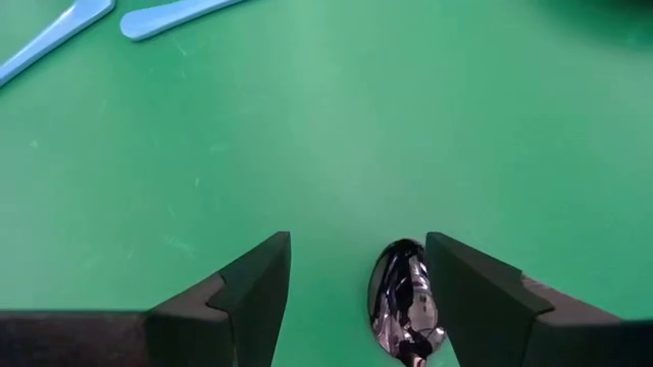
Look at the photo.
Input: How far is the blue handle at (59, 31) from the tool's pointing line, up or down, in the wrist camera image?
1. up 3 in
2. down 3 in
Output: 1
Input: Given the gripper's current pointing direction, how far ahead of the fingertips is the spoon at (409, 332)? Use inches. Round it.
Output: 1 in
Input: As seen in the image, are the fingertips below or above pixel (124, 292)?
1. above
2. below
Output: 1
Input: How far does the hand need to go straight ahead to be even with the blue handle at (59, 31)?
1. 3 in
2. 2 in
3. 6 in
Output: 3
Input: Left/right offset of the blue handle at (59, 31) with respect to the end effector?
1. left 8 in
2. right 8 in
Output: 1
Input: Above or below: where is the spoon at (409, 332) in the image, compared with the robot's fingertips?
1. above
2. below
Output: 2
